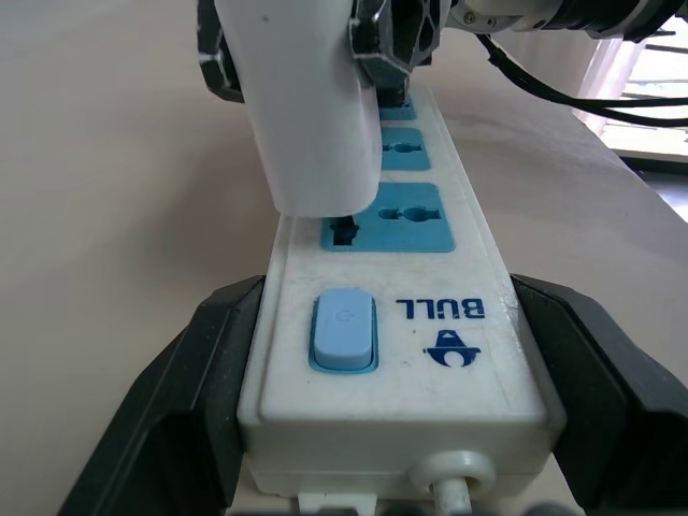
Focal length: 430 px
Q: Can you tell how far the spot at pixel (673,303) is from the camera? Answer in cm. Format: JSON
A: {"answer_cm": 15.7}
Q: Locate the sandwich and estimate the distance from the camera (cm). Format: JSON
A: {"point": null, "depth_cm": null}
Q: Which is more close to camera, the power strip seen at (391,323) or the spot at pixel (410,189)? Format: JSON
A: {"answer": "power strip seen at (391,323)"}
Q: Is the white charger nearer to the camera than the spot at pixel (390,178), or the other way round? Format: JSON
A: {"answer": "white charger"}
